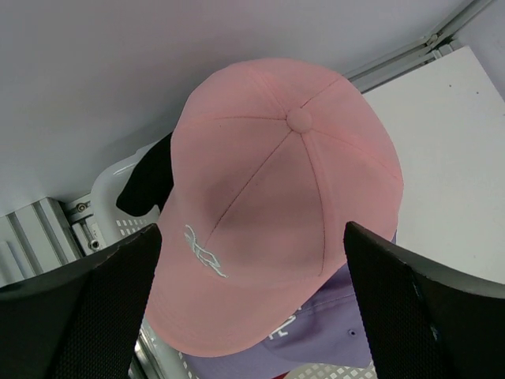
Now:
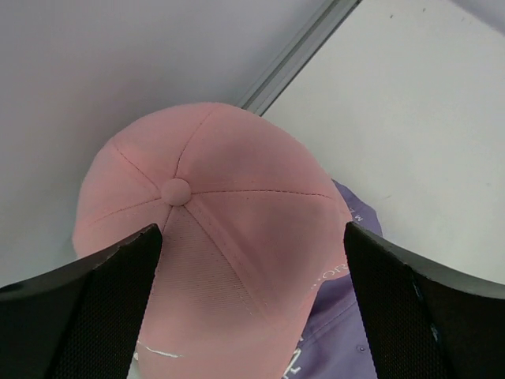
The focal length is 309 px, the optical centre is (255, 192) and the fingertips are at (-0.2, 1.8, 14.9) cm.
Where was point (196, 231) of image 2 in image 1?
[304, 158]
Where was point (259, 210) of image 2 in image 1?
[356, 164]
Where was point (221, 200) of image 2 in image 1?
[331, 143]
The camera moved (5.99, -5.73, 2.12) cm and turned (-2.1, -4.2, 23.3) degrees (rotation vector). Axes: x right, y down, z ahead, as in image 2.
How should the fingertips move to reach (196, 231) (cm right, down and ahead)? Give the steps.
In image 1: (304, 158)
Lens distortion: small
Corrected for the turn = (304, 158) rotated by (2.1, 4.2, -23.3) degrees = (307, 125)
Shift in x = 307 - 196 = 111 px
Pixels from centre = 307 - 255 = 52 px
Depth = (focal length × move right - pixels from centre × move ahead) / shift = (309 × 5.99 - 52 × 2.12) / 111 = (1850.91 - 110.24) / 111 = 1740.67 / 111 = 15.7 cm
Right of the camera = (x - centre x) × depth / focal length = (196 - 255) × 15.7 / 309 = -3.0 cm
Down from the camera = (y - centre y) × depth / focal length = (231 - 192) × 15.7 / 309 = 2.0 cm
Offset = (right, down, depth) - fingertips = (-3.0, 2.0, 15.7) - (-0.2, 1.8, 14.9) = (-2.8, 0.2, 0.8) cm
Is that point where the fingertips would close? maybe
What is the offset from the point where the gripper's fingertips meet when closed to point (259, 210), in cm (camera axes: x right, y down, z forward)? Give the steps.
In image 1: (356, 164)
Lens distortion: small
Corrected for the turn = (356, 164) rotated by (2.1, 4.2, -23.3) degrees = (359, 108)
Shift in y = 108 - 210 = -102 px
Pixels from centre = 108 - 192 = -84 px
Depth = (focal length × move down - pixels from centre × move ahead) / shift = (309 × (-5.73) - (-84) × 2.12) / (-102) = (-1770.57 - (-178.08)) / (-102) = -1592.49 / (-102) = 15.6 cm
Right of the camera = (x - centre x) × depth / focal length = (259 - 255) × 15.6 / 309 = 0.2 cm
Down from the camera = (y - centre y) × depth / focal length = (210 - 192) × 15.6 / 309 = 0.9 cm
Offset = (right, down, depth) - fingertips = (0.2, 0.9, 15.6) - (-0.2, 1.8, 14.9) = (0.4, -0.9, 0.7) cm
Is that point where the fingertips would close? maybe
